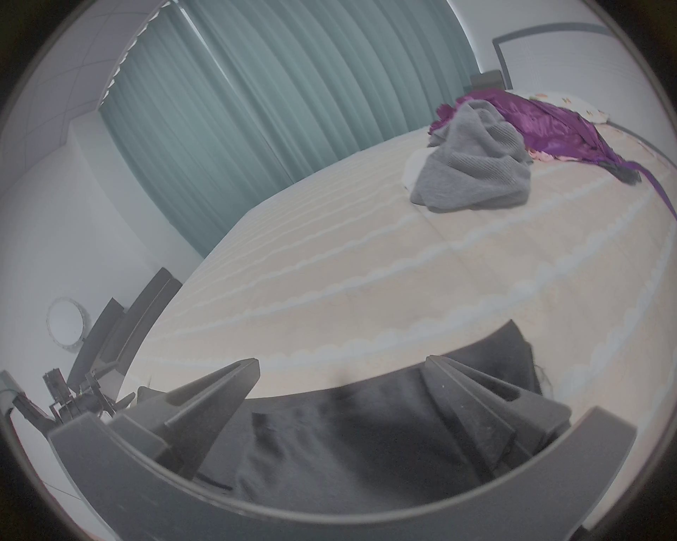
(1) Nearer to camera: the surface at [301, 195], or the surface at [304, 350]?
Solution: surface at [304, 350]
(2) Determine whether the surface at [331, 304] is positioned at a distance of less than 30 centimeters from the camera.
Solution: Yep.
(3) If I'm looking through this camera, how far away is the surface at [466, 203], in cm? Digits only.
Solution: 18.3
(4) The surface at [371, 266] is how far from the camera, in cm? Digits only.
Solution: 20.6
(5) what depth is the surface at [189, 144] at
Measure in cm. Digits only.
Solution: 113.8
